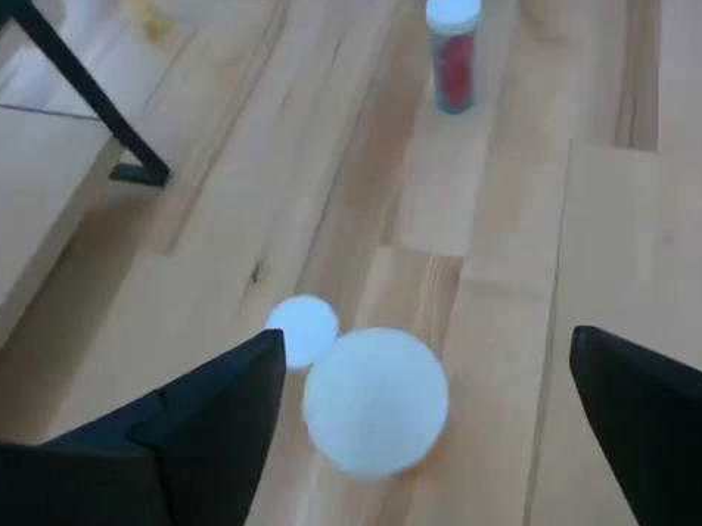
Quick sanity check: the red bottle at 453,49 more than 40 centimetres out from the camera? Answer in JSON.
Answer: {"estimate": false}
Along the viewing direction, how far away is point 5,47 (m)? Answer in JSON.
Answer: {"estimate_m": 0.390}
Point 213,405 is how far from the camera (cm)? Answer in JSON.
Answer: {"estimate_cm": 7.3}
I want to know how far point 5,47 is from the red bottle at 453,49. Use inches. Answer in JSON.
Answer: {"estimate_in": 14.2}
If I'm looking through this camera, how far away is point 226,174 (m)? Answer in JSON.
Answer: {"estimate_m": 0.287}
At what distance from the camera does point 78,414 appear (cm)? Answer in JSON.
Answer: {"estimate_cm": 23.5}
